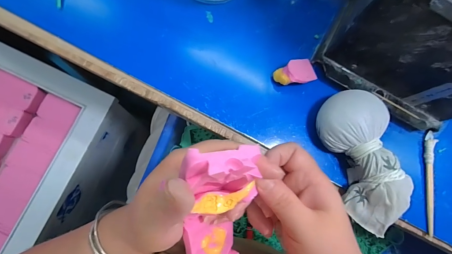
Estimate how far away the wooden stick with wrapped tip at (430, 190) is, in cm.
27.2
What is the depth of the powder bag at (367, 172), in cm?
24.5
